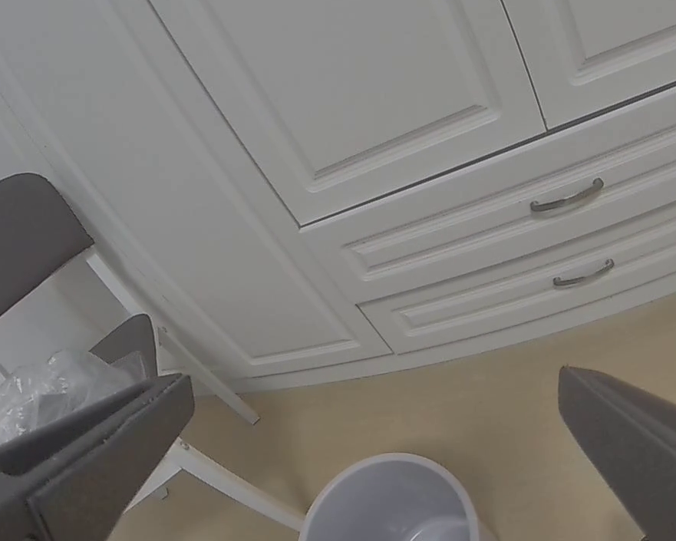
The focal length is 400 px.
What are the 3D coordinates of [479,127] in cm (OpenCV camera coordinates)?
(18.4, -18.0, 47.3)

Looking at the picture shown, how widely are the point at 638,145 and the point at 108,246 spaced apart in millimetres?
956

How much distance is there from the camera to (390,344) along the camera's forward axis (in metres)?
0.823

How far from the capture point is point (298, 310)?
2.604ft

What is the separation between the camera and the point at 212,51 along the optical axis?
45.8cm

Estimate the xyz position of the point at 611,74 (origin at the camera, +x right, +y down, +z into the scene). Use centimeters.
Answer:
(34.3, -23.0, 38.8)

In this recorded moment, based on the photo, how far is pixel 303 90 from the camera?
47.8 centimetres

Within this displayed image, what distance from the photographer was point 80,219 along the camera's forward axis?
737 mm

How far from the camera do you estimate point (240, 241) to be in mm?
689

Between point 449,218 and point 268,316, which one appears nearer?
point 449,218

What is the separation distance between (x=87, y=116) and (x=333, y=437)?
0.791 m

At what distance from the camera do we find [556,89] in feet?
1.371

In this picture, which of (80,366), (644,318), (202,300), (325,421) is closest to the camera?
(80,366)

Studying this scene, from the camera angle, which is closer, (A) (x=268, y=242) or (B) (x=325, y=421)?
(A) (x=268, y=242)

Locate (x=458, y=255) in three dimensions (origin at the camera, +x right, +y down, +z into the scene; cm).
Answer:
(18.8, -2.0, 60.9)

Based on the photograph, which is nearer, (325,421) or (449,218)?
(449,218)

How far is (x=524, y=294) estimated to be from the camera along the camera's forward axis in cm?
67.0

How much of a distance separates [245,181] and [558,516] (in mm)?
711

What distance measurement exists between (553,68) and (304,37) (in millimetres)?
314

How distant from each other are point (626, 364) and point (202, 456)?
70.8 cm

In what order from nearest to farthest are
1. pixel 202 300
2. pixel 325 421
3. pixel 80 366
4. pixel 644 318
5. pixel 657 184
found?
pixel 657 184 → pixel 80 366 → pixel 644 318 → pixel 202 300 → pixel 325 421

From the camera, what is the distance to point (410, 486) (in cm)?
54.6

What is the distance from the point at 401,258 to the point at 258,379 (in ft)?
1.891
